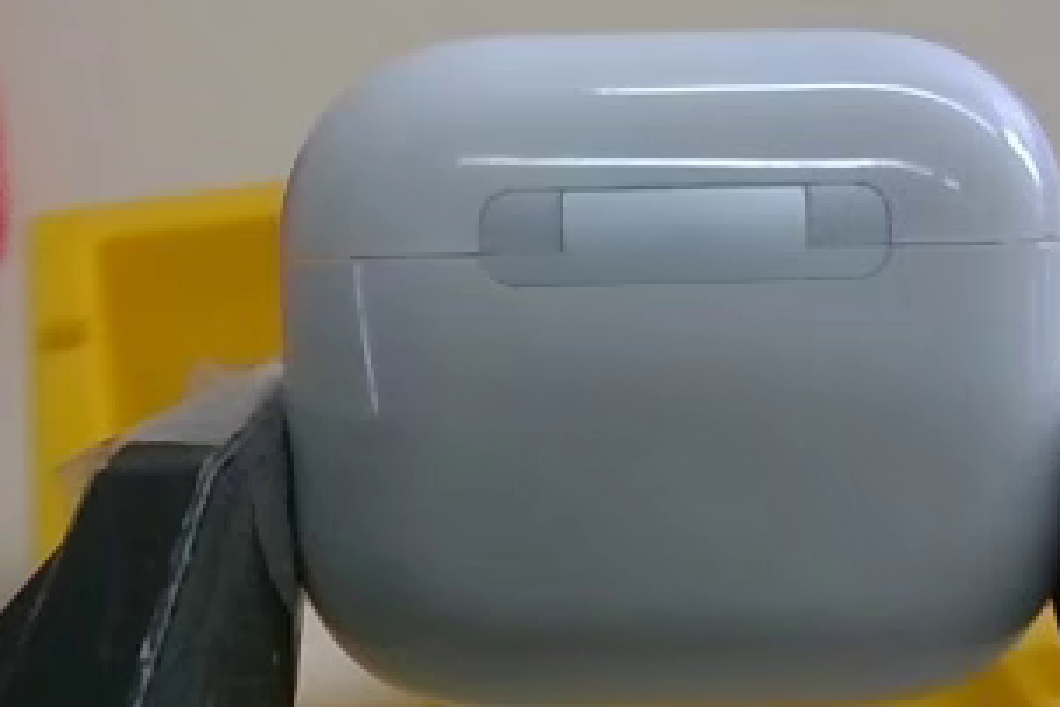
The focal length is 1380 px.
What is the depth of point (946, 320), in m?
0.084
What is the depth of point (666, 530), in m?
0.088
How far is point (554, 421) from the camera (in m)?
0.087
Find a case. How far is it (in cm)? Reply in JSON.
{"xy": [676, 327], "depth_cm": 8.6}
